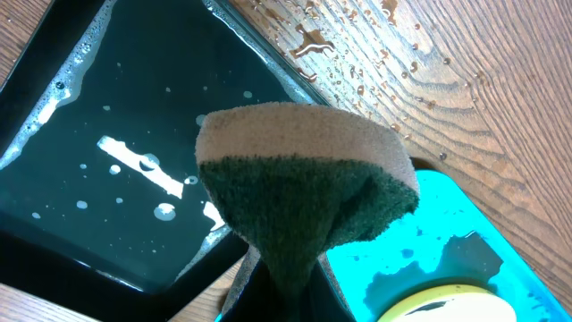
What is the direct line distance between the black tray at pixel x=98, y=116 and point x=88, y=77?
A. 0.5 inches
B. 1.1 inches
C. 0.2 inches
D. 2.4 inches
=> B
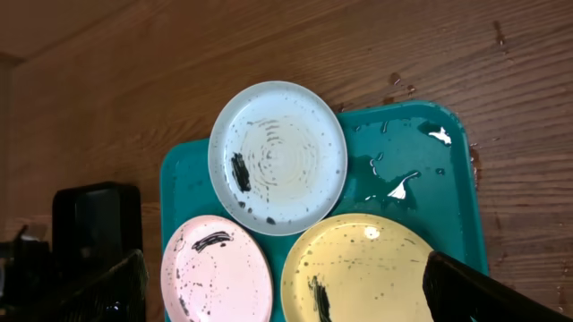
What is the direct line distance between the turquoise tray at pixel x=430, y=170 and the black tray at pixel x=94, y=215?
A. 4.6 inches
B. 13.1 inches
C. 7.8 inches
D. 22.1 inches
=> D
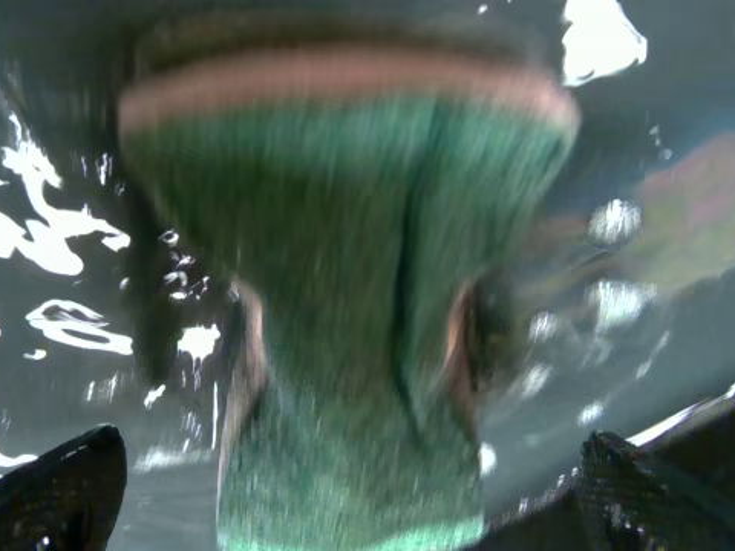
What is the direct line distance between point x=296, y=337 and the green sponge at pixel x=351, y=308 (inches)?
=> 0.4 inches
